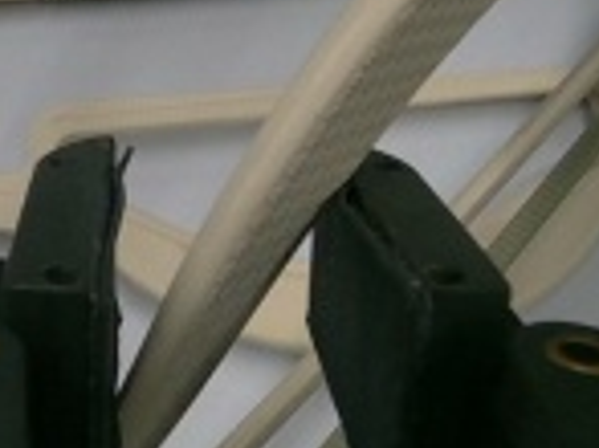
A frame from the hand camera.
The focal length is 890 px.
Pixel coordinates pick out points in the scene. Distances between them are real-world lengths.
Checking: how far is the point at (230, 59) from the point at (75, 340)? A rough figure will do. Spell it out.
Eighteen centimetres.
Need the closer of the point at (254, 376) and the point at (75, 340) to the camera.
The point at (75, 340).
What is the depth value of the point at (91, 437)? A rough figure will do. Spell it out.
Eight centimetres.
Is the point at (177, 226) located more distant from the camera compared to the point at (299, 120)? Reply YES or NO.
YES.
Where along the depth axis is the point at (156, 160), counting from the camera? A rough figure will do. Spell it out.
Twenty-three centimetres.
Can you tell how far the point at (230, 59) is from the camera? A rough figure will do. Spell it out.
Twenty-five centimetres.
